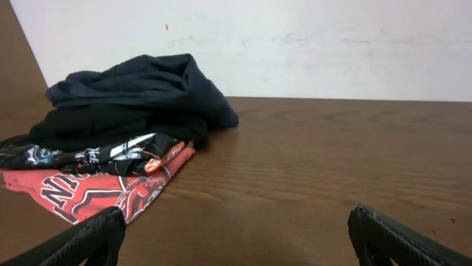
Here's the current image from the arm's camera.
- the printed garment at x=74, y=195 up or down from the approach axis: down
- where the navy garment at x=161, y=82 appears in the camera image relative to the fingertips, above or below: above
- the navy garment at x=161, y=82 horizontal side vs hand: left
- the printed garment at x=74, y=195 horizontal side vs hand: left
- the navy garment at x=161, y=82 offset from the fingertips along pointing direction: 25 cm
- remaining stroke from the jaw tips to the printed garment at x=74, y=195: 16 cm
